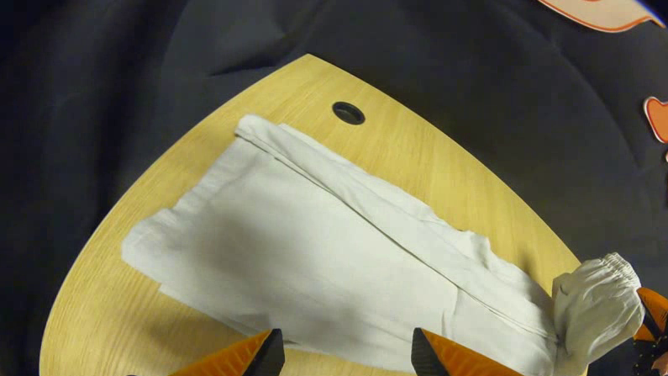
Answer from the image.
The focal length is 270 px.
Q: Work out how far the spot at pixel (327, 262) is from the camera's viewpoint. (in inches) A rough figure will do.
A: 11
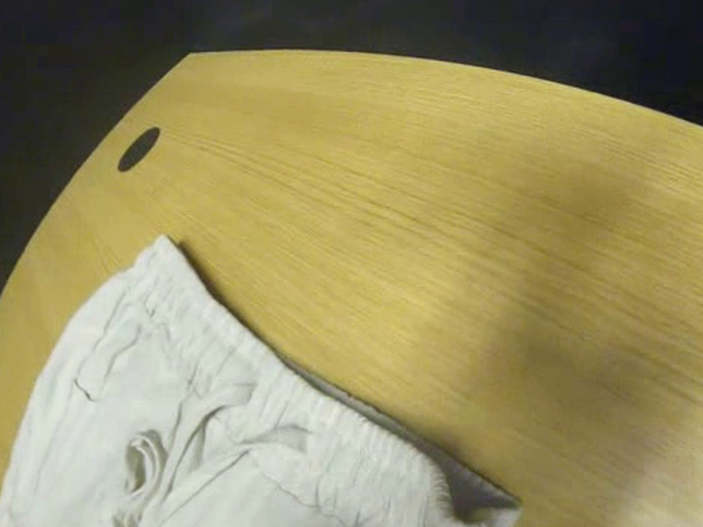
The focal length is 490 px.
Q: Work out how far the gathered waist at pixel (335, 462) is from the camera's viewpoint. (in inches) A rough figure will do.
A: 6
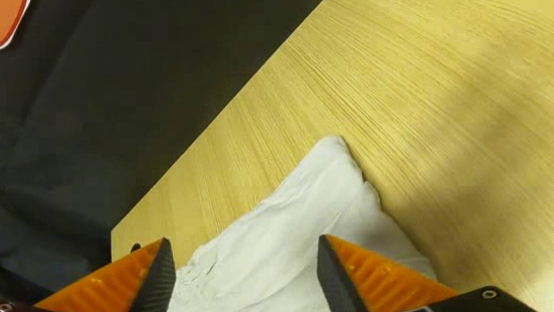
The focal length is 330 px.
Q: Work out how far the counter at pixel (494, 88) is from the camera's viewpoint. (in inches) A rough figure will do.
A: 10
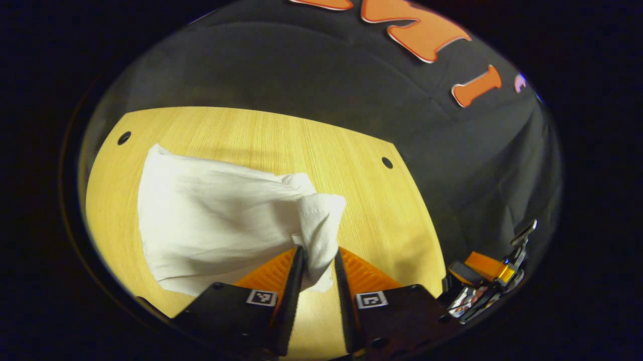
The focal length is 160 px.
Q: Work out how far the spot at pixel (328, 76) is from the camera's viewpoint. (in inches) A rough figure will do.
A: 12
